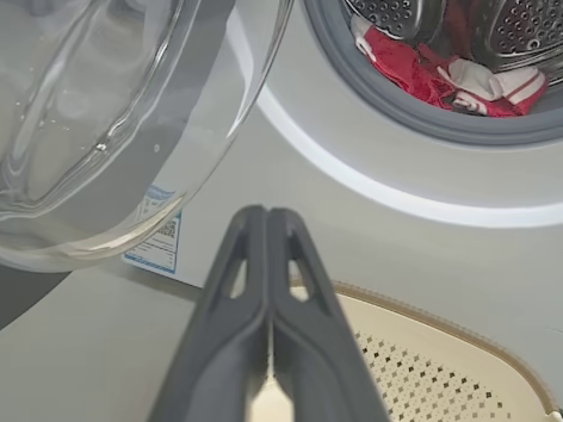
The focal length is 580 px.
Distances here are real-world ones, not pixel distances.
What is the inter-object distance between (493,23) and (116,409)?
2.098 feet

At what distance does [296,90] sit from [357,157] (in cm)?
8.5

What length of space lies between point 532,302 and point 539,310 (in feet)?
0.04

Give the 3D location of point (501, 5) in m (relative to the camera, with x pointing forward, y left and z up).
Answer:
(0.733, -0.282, 0.262)

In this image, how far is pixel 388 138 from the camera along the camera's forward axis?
1.726 ft

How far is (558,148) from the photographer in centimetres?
49.4

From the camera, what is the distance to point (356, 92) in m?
0.51

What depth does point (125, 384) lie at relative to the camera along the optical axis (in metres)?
0.59

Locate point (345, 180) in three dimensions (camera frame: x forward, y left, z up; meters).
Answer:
(0.541, -0.060, 0.028)

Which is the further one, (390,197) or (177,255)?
(177,255)

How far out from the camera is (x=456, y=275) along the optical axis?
22.57 inches

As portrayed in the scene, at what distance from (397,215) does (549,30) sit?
0.40 meters

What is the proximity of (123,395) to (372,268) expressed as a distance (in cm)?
27.6

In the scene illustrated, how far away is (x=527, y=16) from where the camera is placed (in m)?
0.74

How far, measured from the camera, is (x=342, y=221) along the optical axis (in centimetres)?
56.4

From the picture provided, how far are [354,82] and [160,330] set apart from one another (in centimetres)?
35.0

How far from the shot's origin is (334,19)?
473 millimetres

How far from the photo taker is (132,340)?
2.091ft

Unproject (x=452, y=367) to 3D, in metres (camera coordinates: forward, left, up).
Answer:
(0.570, -0.162, -0.148)
